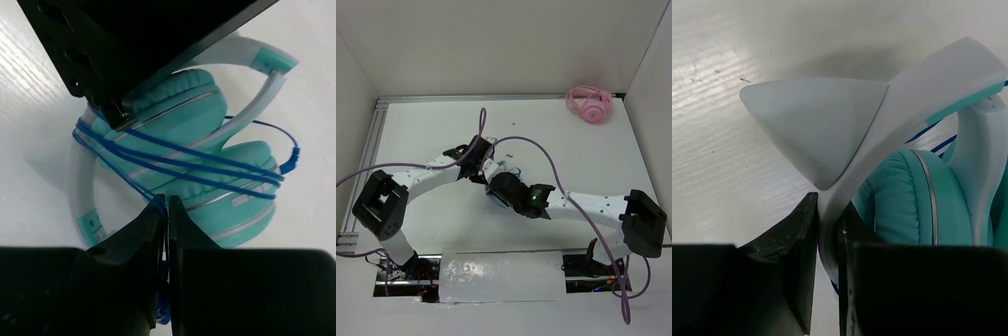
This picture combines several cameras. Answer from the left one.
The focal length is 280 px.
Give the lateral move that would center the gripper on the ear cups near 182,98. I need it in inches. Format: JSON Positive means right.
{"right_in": 0.3}

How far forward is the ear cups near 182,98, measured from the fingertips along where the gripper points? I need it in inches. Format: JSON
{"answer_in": 1.5}

